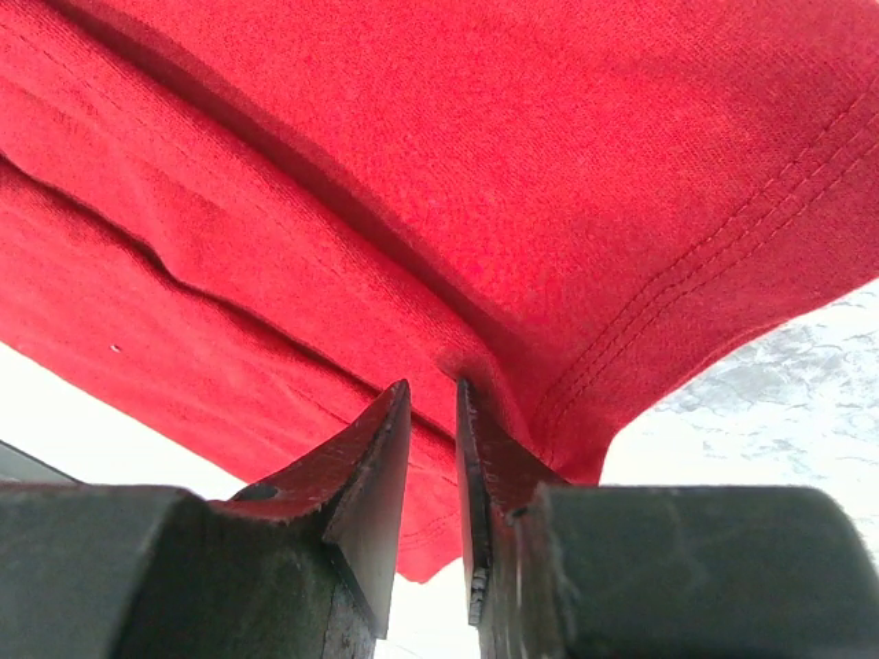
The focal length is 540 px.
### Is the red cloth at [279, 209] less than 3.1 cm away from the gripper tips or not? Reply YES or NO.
NO

